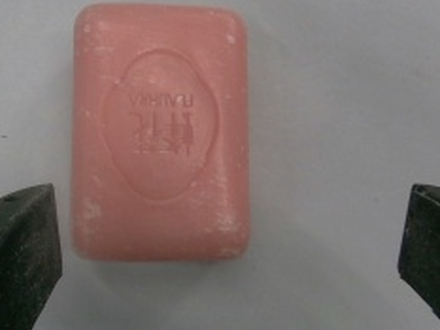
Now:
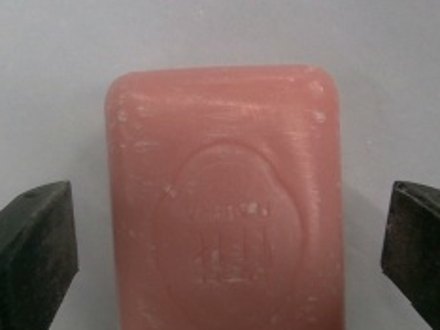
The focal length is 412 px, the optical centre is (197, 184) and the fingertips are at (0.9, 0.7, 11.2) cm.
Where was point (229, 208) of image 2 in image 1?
[162, 98]
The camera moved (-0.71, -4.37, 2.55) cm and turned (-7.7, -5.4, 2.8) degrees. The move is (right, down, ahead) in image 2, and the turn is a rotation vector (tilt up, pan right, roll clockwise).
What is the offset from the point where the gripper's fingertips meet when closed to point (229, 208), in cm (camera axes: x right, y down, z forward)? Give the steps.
Match in image 1: (162, 98)
Lens distortion: small
With the camera's turn undone = (162, 98) rotated by (7.7, 5.4, -2.8) degrees = (195, 40)
Parallax in y = 40 - 208 = -168 px
Pixels from centre = 40 - 184 = -144 px
Depth = (focal length * move down - pixels from centre * move ahead) / parallax = (412 * (-4.37) - (-144) * 2.55) / (-168) = (-1800.44 - (-367.2)) / (-168) = -1433.24 / (-168) = 8.5 cm
Right of the camera = (x - centre x) * depth / focal length = (229 - 197) * 8.5 / 412 = 0.7 cm
Down from the camera = (y - centre y) * depth / focal length = (208 - 184) * 8.5 / 412 = 0.5 cm
From the fingertips = (right, down, depth) - fingertips = (0.7, 0.5, 8.5) - (0.9, 0.7, 11.2) = (-0.2, -0.2, -2.7) cm
Is that point where the fingertips would close? maybe
